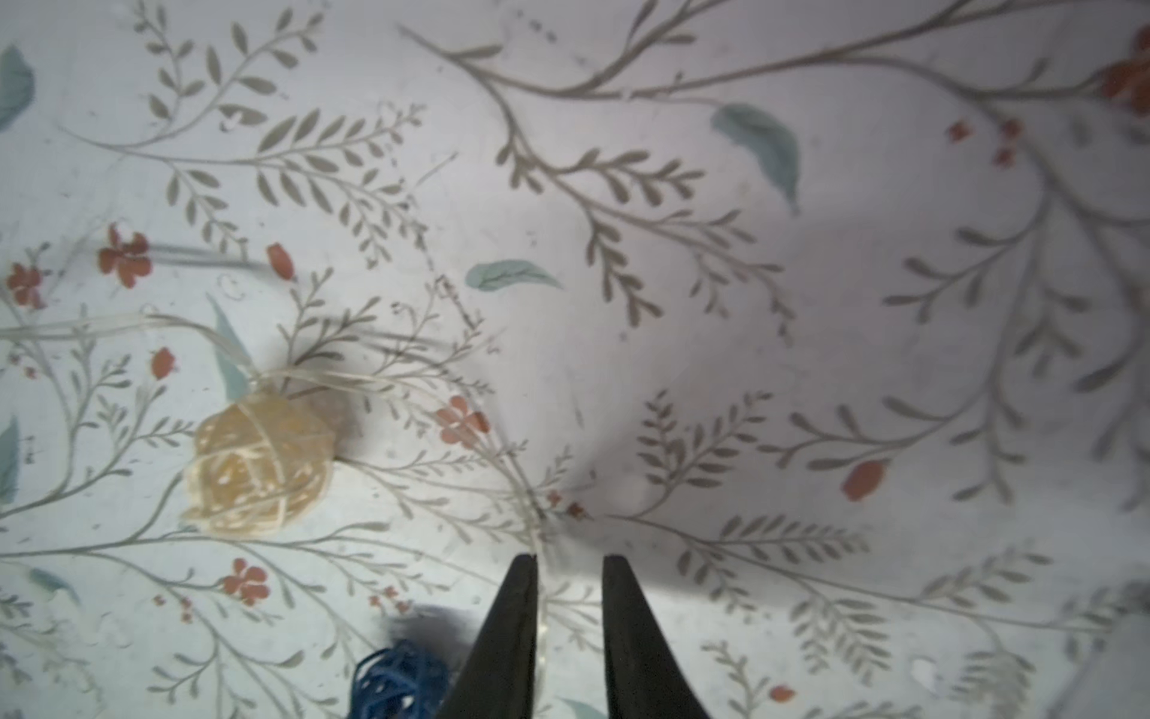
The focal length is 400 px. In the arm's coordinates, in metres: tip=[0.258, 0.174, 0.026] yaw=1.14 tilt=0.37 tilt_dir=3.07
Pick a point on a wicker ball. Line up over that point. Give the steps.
Wicker ball: pixel (257, 475)
Going straight down, the gripper lands at: (580, 542)
Error right in the picture ≈ -0.075 m
Error up in the picture ≈ 0.023 m
Picture right, in the arm's axes = (cos(yaw), sin(yaw)) = (cos(1.14), sin(1.14)) = (0.418, 0.909)
Picture up, in the arm's axes = (-sin(yaw), cos(yaw)) = (-0.909, 0.418)
Move = error right × picture right + error up × picture up = -0.075 × (0.418, 0.909) + 0.023 × (-0.909, 0.418) = (-0.052, -0.059) m
Goal = tip + move = (0.258, 0.174) + (-0.052, -0.059) = (0.206, 0.115) m
Length of the move = √((-0.052)² + (-0.059)²) = 0.079 m
Lined up to begin with (within 0.02 m)? 0.079 ≥ 0.02, so no
